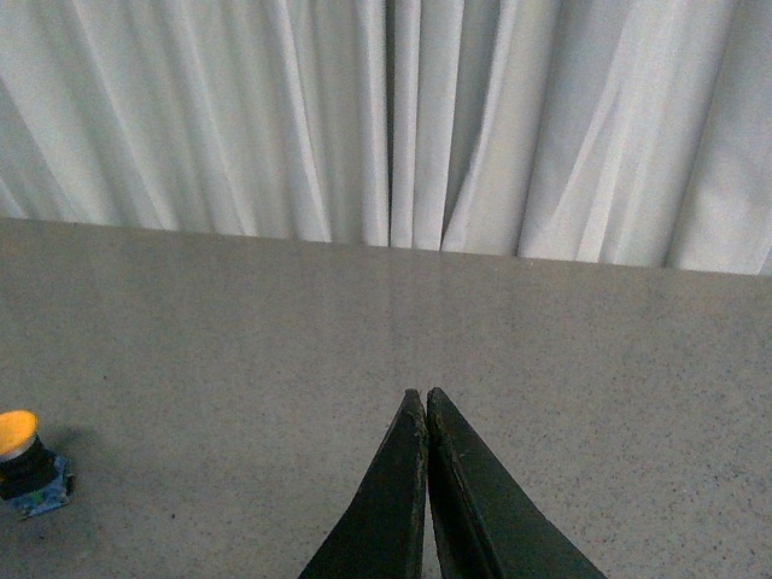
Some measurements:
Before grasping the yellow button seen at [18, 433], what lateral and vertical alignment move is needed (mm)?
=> left 250, then down 166
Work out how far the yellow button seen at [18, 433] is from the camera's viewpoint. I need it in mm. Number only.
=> 313
